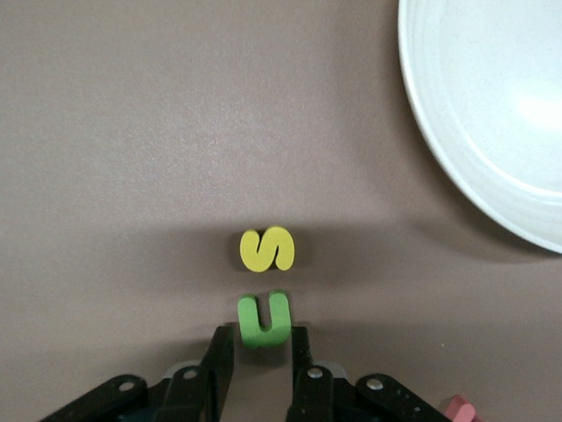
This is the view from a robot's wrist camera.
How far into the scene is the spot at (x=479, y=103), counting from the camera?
Approximately 16.4 cm

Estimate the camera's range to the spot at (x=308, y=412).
Approximately 8.9 cm

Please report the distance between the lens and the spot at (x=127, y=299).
Approximately 15.8 cm

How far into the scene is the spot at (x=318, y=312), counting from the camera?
Approximately 16.5 cm

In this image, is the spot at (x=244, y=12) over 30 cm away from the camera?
Nope

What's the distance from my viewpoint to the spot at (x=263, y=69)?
Approximately 16.0 cm

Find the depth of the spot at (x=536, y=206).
Approximately 15.7 cm

